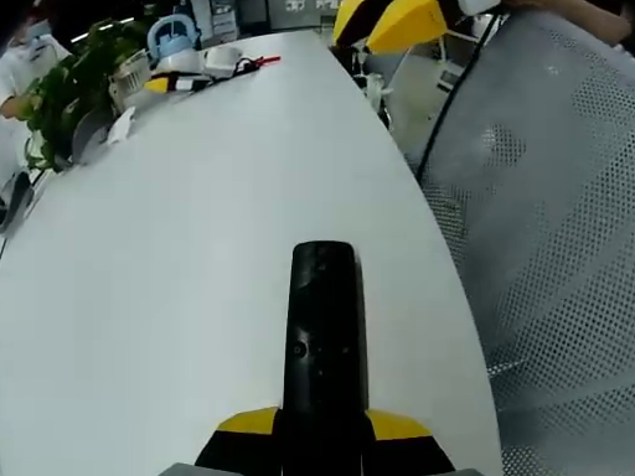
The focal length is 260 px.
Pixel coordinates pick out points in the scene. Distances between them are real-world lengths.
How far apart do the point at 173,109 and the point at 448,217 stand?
0.48m

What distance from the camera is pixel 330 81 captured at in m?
0.40

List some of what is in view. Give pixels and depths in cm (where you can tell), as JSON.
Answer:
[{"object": "blue jug", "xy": [173, 39]}, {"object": "long black remote control", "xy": [321, 358], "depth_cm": 10.7}, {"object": "white table", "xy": [151, 321], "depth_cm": 14.4}]

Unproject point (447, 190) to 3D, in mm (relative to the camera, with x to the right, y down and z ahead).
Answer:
(104, -42, 194)

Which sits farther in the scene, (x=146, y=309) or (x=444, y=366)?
(x=146, y=309)

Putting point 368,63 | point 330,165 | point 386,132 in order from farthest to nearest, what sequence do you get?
point 368,63 > point 386,132 > point 330,165

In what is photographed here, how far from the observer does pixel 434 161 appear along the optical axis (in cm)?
21.0

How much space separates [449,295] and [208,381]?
0.506 feet

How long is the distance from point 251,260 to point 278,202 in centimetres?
5.5

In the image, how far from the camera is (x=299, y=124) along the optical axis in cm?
28.8

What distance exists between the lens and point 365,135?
267 mm

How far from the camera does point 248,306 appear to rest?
0.15 m

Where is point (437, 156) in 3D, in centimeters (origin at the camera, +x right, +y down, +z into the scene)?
(10.3, -7.5, 20.7)

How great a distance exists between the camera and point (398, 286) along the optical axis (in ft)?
0.50

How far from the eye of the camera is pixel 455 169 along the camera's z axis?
187 millimetres

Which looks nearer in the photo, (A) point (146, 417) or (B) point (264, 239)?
(A) point (146, 417)

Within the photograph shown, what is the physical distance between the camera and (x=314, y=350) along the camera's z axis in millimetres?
110

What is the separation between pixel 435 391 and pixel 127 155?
454 mm
